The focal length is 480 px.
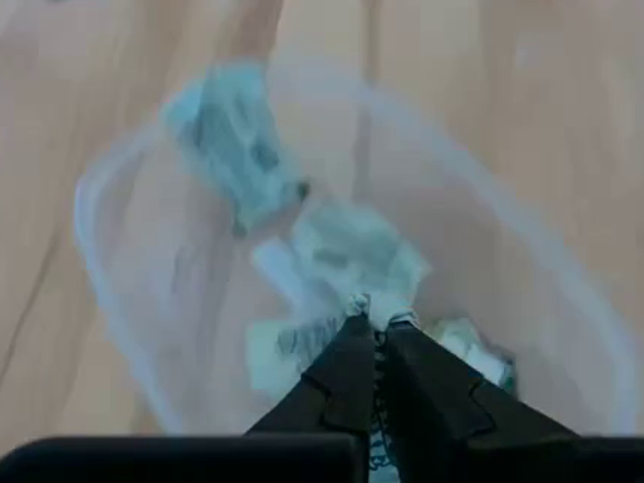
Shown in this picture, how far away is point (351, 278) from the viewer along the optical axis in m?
0.153

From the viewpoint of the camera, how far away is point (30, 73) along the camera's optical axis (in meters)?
0.228

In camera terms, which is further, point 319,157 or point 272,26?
point 272,26

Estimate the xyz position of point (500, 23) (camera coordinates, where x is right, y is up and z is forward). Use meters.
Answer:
(0.080, 0.098, 0.218)

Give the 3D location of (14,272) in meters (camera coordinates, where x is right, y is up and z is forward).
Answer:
(-0.114, -0.011, 0.179)

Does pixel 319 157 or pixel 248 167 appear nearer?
pixel 248 167

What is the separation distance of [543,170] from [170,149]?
0.481 ft

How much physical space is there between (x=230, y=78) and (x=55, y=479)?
12.9 cm

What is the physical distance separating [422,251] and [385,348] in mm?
82

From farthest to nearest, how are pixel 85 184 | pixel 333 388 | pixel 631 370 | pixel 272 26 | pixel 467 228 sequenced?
pixel 272 26 > pixel 85 184 > pixel 467 228 > pixel 631 370 > pixel 333 388

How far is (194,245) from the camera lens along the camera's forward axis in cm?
17.7

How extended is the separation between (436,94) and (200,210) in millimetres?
107

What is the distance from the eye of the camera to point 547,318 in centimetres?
15.4

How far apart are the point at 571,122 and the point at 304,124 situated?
10.6cm

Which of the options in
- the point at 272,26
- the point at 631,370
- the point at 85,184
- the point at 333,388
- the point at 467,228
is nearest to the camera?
the point at 333,388

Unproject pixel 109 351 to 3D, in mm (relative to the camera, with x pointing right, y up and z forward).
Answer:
(-71, -37, 161)

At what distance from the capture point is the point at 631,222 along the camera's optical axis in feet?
0.547

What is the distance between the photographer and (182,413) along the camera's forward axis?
5.88 inches

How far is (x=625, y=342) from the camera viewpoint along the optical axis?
0.486 feet

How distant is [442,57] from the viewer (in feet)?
0.694

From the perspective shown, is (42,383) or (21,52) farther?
(21,52)

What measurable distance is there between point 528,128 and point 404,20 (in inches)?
3.15

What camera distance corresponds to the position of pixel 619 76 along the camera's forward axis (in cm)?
19.8
